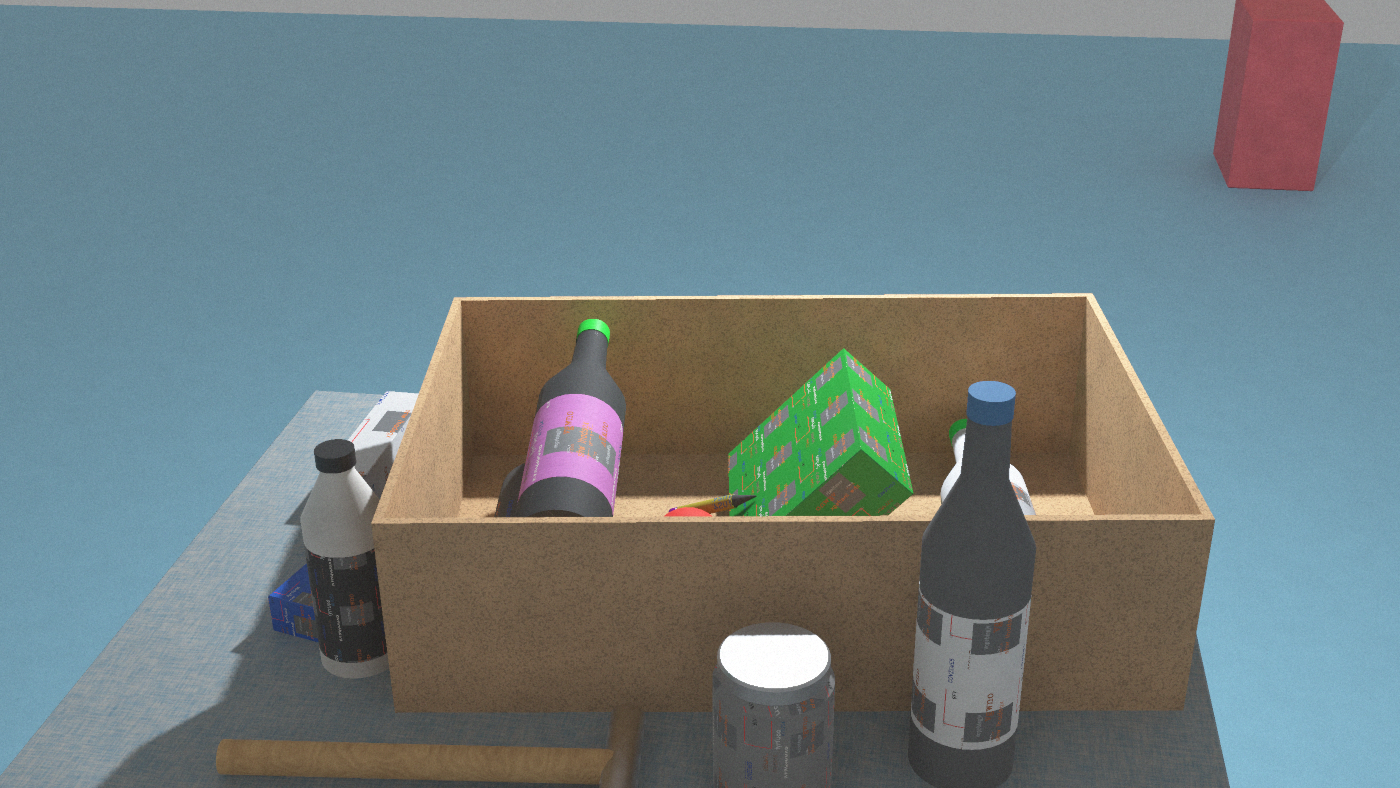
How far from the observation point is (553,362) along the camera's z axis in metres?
1.485

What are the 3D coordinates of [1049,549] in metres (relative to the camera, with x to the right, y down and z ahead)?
(0.251, 0.112, 1.113)

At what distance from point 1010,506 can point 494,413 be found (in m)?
0.640

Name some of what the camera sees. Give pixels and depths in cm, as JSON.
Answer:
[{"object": "box", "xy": [825, 450], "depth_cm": 128.1}]

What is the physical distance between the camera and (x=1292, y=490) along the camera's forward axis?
2762 millimetres

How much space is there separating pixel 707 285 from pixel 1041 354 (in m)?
2.161

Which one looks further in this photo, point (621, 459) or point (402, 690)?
point (621, 459)

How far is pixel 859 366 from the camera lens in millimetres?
1391

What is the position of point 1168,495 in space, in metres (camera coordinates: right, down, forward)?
(0.359, 0.078, 1.189)

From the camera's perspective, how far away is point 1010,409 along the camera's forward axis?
0.988 metres

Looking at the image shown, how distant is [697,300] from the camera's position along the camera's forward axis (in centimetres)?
145.4

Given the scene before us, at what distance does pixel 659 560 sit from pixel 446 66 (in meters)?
4.446

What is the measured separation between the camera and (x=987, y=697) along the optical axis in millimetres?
1060

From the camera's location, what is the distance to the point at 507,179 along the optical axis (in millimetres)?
4273

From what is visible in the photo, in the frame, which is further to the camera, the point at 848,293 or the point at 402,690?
the point at 848,293

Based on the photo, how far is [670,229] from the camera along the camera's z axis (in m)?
3.925

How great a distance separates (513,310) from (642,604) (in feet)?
1.377

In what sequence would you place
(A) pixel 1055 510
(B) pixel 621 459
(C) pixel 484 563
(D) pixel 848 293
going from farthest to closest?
(D) pixel 848 293 → (B) pixel 621 459 → (A) pixel 1055 510 → (C) pixel 484 563
